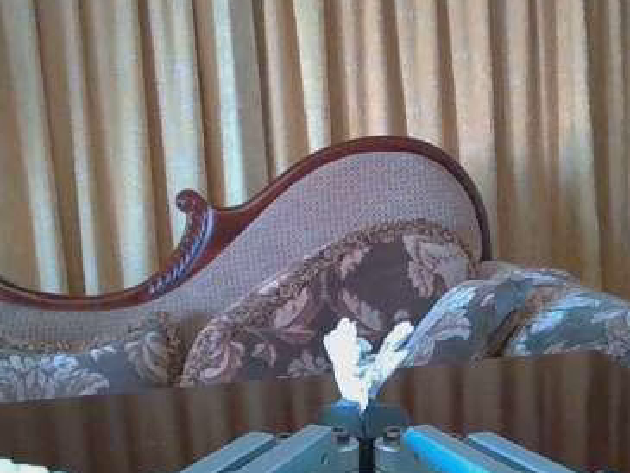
**Question:** How far apart are the surface at x=306, y=130 and the surface at x=316, y=21 in real space, point to point, in metres? Round it. Digits only.
**Answer:** 0.4

**Question:** How far apart are the surface at x=264, y=31 and the surface at x=11, y=275 in real space, point to point, in metres? Round it. Digits only.
**Answer:** 1.2

**Question:** How far apart are the surface at x=447, y=277 and the surface at x=403, y=52 in real space, point to point, in metres? Round it. Digits only.
**Answer:** 1.1

**Question:** Is the surface at x=403, y=52 nearer the camera than the surface at x=447, y=277 is? True or false?
**Answer:** false

**Question:** the depth at the surface at x=606, y=161, in metres? Round it. Digits only.
**Answer:** 2.5

**Question:** I need to know if the surface at x=306, y=130 is closer than 2 meters to the camera. True or false?
**Answer:** false

**Question:** Guess how far the surface at x=264, y=31 is from the lens. In metres, please. Round it. Digits only.
**Answer:** 2.3

**Question:** Camera distance of the surface at x=316, y=21, in metres? Round it. Digits only.
**Answer:** 2.3

